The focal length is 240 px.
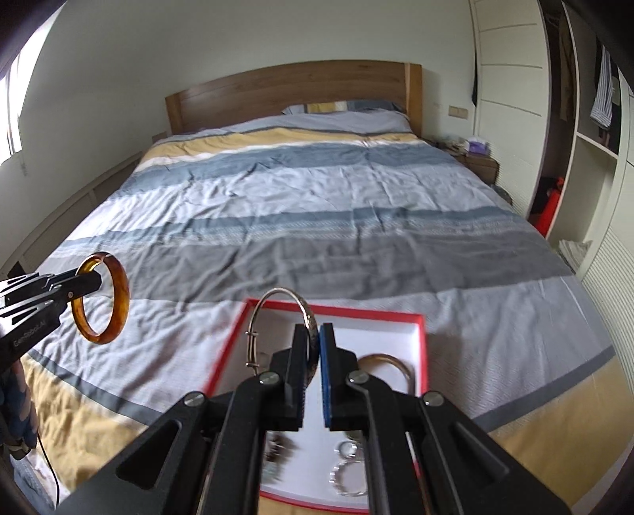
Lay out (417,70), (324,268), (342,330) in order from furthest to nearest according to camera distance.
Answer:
(417,70), (324,268), (342,330)

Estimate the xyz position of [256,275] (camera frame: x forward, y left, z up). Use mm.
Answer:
(377, 90, -14)

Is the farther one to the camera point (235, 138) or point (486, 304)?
point (235, 138)

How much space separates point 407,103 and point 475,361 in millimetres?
1652

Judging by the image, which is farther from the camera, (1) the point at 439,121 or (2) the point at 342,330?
(1) the point at 439,121

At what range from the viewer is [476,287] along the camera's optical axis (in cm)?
30.7

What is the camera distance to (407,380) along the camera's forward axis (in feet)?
0.729

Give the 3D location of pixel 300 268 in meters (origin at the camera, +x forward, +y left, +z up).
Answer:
(0.380, 0.021, -0.003)

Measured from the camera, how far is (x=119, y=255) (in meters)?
0.464

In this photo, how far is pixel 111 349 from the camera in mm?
266

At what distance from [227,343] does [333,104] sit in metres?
1.550

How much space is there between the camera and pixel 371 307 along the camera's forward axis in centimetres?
30.3

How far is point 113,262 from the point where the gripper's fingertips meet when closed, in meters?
0.159

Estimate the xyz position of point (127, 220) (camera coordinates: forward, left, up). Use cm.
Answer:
(61.7, 60.9, 15.2)

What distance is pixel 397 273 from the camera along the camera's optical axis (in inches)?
13.66

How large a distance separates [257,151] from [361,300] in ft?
3.088

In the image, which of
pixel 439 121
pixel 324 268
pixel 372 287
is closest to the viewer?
pixel 372 287

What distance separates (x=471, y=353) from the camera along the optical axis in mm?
231

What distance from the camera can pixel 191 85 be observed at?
1.262 m

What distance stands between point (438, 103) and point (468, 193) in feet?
4.296

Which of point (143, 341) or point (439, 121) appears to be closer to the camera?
point (143, 341)

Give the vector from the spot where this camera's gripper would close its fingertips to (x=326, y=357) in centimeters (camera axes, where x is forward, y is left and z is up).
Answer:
(-3.9, -0.4, 0.1)

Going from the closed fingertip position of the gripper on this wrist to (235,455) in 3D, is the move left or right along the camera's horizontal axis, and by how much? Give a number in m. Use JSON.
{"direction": "left", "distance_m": 0.018}

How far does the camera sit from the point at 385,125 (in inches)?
45.45

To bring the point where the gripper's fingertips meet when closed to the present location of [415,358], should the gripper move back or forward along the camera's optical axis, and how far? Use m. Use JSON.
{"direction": "forward", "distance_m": 0.105}

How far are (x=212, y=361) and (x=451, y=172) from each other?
2.758 feet

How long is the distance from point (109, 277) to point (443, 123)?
6.692ft
